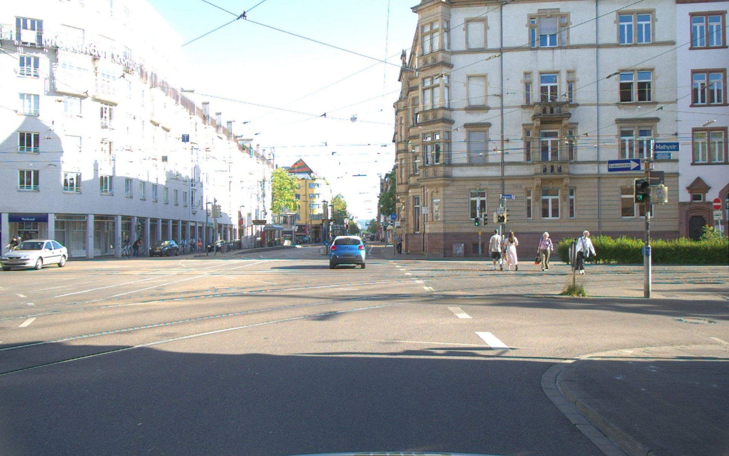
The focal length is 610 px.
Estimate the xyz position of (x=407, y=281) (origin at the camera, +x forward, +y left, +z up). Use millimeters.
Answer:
(21227, -1288, -1873)

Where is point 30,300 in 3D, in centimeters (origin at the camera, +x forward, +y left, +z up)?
(1558, 865, -185)

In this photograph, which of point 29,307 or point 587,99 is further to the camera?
point 587,99

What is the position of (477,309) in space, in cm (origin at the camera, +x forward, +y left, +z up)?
(1299, -226, -171)

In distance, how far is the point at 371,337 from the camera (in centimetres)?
941

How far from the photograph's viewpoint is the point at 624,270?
2669 centimetres

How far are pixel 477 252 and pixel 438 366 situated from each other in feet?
123

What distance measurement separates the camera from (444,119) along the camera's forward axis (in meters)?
44.1

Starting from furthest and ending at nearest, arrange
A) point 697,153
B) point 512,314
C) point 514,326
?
1. point 697,153
2. point 512,314
3. point 514,326

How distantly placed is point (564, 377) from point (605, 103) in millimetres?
40475

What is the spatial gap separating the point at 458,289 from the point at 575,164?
28.8 metres

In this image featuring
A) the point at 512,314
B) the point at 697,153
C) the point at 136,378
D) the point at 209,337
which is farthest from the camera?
the point at 697,153

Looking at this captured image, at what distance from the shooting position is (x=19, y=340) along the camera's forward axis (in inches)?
362

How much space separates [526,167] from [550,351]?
120 ft

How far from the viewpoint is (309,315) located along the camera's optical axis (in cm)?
1196

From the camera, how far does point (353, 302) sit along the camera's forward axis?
14.4m

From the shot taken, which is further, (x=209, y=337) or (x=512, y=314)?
(x=512, y=314)

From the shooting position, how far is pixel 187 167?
7148 centimetres

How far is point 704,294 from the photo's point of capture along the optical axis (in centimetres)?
1641

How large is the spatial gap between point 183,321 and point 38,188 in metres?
46.5

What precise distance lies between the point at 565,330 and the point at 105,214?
4781 cm

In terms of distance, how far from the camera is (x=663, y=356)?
318 inches

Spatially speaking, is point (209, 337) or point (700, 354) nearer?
point (700, 354)
